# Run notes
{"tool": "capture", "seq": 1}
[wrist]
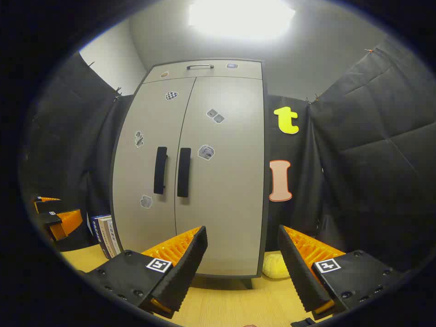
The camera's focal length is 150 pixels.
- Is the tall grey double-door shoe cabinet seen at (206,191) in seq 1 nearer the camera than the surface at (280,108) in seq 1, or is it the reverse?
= tall grey double-door shoe cabinet seen at (206,191) in seq 1
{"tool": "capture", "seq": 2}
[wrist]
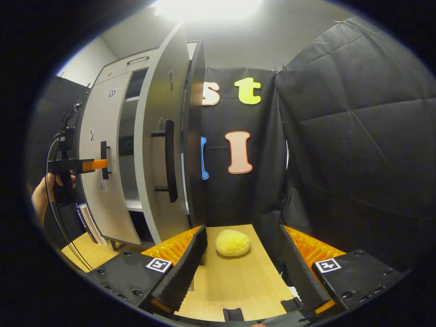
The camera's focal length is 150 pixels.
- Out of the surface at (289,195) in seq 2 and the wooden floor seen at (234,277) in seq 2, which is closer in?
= wooden floor seen at (234,277) in seq 2
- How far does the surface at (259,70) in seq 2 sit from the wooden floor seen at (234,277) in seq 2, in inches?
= 56.7
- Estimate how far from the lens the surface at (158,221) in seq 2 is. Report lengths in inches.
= 8.7
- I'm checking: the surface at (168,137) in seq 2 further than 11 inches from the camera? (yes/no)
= No
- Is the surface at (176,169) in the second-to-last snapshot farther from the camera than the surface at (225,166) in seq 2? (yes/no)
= No
